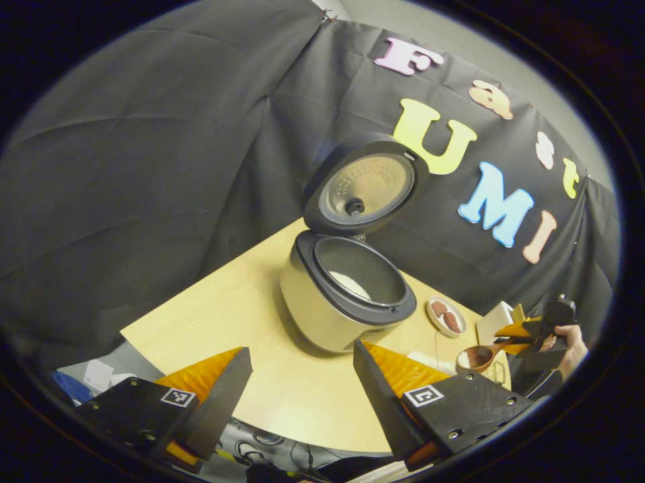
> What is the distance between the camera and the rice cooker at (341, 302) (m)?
0.333
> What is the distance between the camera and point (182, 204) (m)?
0.713
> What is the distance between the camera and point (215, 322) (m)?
0.367
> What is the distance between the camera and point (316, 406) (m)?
0.277
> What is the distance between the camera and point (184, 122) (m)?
0.512
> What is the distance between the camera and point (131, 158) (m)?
0.414
